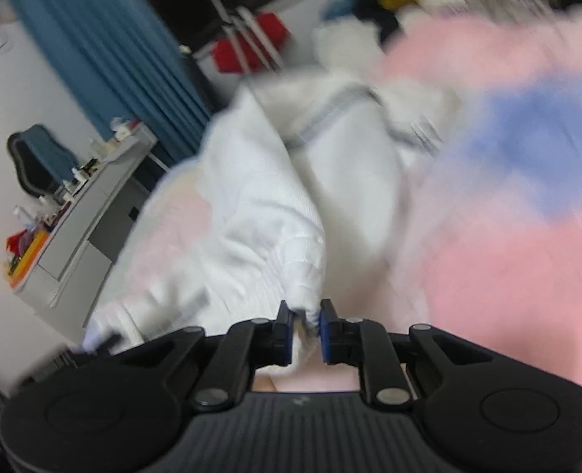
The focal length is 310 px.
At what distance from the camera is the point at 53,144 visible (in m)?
1.65

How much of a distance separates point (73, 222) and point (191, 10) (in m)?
1.40

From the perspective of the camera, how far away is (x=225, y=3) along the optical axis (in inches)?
43.12

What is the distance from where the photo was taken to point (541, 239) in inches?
8.15

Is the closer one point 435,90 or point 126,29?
point 435,90

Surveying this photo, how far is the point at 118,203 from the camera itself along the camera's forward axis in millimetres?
1972

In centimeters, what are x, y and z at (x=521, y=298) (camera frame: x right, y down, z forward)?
(18.1, 4.9, 19.4)

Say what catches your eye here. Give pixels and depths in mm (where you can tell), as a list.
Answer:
- garment (265, 191)
- bedspread (507, 267): 215 mm

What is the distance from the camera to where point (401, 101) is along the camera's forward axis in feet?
1.37

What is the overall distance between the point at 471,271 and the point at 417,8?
1.05 m

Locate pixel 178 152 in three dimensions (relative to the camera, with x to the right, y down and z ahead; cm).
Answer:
(-76.2, -56.4, 195.6)

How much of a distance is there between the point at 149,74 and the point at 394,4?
1437 millimetres

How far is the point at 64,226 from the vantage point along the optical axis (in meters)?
1.21

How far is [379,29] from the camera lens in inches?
36.00

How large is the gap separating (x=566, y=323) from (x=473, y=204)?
145 mm

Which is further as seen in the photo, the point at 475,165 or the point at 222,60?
the point at 222,60

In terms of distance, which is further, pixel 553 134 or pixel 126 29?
pixel 126 29

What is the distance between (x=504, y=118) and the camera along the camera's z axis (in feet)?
0.94
